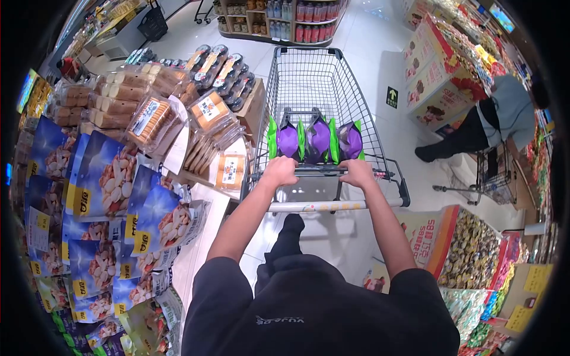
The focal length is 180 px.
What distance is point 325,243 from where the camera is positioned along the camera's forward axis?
1.333m

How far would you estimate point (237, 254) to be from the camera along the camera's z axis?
34.0cm

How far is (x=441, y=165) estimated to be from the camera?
129.9cm

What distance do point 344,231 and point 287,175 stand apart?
3.428 feet

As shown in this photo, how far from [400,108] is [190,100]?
1.805 meters

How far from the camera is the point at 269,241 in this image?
129.6cm

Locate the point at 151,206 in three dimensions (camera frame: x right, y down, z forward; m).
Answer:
(-0.333, 0.063, 0.355)

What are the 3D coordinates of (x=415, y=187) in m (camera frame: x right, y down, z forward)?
(1.253, 0.066, 1.456)

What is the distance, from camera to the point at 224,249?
0.327 metres

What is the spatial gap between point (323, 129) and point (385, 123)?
1218mm

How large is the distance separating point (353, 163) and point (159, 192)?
53.0cm

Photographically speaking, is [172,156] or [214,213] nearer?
[172,156]

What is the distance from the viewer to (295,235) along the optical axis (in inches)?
40.50

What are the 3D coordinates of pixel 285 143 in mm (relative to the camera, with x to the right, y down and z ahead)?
(-6, -155, 732)

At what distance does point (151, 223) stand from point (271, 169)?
0.364m

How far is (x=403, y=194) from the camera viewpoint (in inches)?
19.24

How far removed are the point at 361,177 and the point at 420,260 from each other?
0.732 metres

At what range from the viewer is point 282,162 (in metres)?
0.520

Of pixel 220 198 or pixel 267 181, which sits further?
pixel 220 198

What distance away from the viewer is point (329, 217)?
138.5 cm
